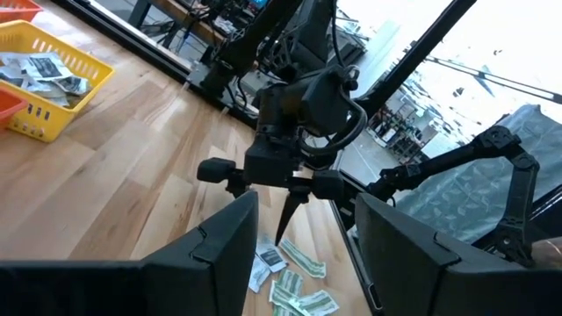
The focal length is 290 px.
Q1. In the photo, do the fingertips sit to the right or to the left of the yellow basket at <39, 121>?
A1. Right.

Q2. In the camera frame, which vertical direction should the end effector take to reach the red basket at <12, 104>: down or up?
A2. Up.

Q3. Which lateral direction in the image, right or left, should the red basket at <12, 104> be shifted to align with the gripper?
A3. Right.

